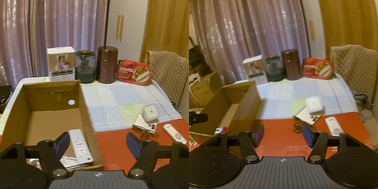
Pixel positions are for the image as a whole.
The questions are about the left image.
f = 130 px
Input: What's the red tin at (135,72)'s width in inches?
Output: 5.1 in
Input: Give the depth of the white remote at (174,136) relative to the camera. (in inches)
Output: 16.6 in
